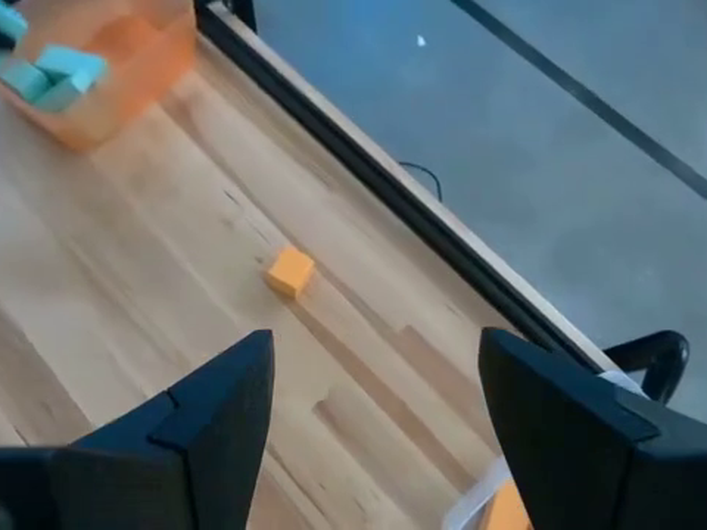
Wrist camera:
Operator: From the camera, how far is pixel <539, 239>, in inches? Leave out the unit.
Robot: 59.4
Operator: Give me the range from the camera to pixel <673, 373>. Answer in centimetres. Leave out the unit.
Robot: 40.0
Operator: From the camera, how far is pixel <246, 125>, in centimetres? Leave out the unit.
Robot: 49.4
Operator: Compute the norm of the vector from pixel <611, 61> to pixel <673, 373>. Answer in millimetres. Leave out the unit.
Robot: 1858
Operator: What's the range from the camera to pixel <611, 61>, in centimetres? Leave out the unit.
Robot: 186.7
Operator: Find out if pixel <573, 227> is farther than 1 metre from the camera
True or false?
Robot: True
